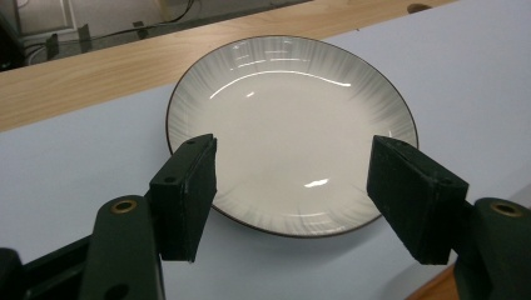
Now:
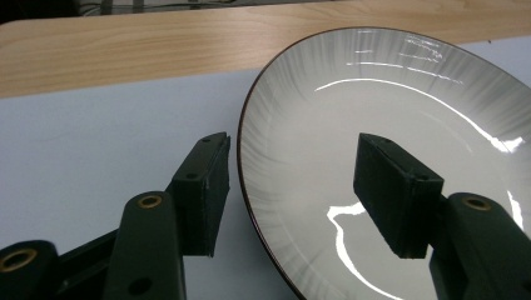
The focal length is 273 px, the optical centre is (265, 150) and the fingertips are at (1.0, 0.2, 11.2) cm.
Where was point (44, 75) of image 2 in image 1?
[18, 114]
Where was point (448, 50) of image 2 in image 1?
[313, 44]
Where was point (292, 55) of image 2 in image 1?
[200, 67]
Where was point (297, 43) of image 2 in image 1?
[202, 58]
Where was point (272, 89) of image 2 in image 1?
[191, 94]
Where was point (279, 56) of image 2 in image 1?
[190, 70]
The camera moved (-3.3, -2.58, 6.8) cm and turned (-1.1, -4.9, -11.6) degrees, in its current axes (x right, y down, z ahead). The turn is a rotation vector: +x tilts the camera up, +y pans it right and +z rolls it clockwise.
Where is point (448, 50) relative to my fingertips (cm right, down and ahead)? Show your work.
In image 1: (313, 44)
Lens distortion: small
Without the rotation = (313, 44) rotated by (1.1, 4.9, 11.6) degrees = (359, 50)
Shift in x = 359 - 448 = -89 px
Pixels from centre = 359 - 265 = 94 px
Depth = (focal length · move right - pixels from centre · move ahead) / shift = (273 · (-3.3) - 94 · 6.8) / (-89) = (-900.9 - 639.2) / (-89) = -1540.1 / (-89) = 17.3 cm
Right of the camera ≈ 11.8 cm
Down from the camera ≈ -6.4 cm
Offset = (right, down, depth) - fingertips = (11.8, -6.4, 17.3) - (1.0, 0.2, 11.2) = (10.8, -6.6, 6.1) cm
Between the fingers? no
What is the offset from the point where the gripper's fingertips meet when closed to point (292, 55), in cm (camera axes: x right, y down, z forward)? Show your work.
In image 1: (200, 67)
Lens distortion: small
Without the rotation = (200, 67) rotated by (1.1, 4.9, 11.6) degrees = (242, 53)
Shift in x = 242 - 292 = -50 px
Pixels from centre = 242 - 265 = -23 px
Depth = (focal length · move right - pixels from centre · move ahead) / shift = (273 · (-3.3) - (-23) · 6.8) / (-50) = (-900.9 - (-156.4)) / (-50) = -744.5 / (-50) = 14.9 cm
Right of the camera = (x - centre x) · depth / focal length = (292 - 265) · 14.9 / 273 = 1.5 cm
Down from the camera = (y - centre y) · depth / focal length = (55 - 150) · 14.9 / 273 = -5.2 cm
Offset = (right, down, depth) - fingertips = (1.5, -5.2, 14.9) - (1.0, 0.2, 11.2) = (0.5, -5.4, 3.7) cm
Between the fingers? no
